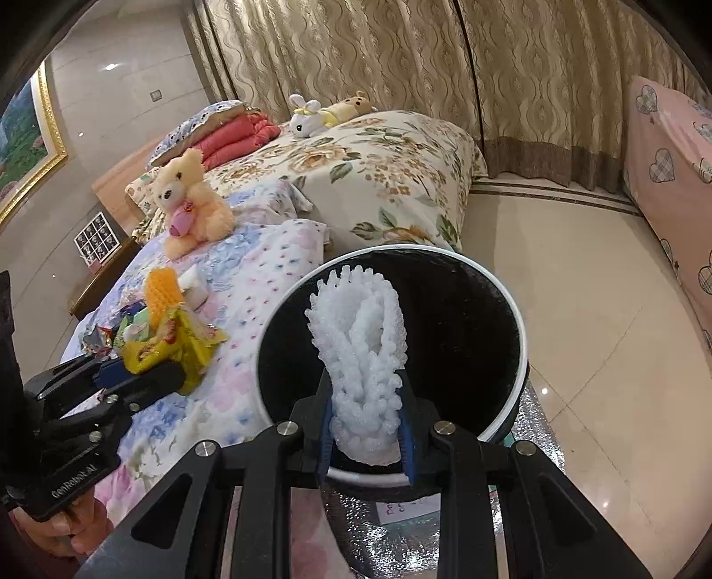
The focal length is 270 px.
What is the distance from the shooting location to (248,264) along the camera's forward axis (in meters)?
0.371

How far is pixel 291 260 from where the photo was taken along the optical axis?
348 mm

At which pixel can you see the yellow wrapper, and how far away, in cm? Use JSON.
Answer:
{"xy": [178, 352], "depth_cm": 23.6}

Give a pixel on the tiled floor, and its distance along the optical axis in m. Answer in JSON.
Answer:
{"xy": [592, 320], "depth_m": 0.641}

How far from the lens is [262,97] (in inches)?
55.76

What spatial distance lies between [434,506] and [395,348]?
1.026ft

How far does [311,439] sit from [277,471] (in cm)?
1.7

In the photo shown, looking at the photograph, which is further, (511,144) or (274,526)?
(511,144)

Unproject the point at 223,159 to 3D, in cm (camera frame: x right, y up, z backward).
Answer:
(-61.9, 65.3, -98.1)

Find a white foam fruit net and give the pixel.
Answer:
[360,352]

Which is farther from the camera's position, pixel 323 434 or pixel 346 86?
pixel 346 86

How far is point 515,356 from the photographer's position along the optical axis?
159 mm

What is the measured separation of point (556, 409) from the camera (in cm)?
52.3

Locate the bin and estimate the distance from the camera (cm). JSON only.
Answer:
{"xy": [467, 327], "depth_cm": 24.0}

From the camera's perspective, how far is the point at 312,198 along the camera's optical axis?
64.0cm

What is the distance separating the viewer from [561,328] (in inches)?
26.20

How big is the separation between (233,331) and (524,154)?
1698 millimetres

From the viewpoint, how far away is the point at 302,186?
25.03 inches

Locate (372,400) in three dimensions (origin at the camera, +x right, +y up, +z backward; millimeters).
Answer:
(4, -33, -92)

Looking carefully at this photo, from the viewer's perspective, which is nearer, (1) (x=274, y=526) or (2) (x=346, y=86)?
(1) (x=274, y=526)

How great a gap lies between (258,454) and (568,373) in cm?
78.7
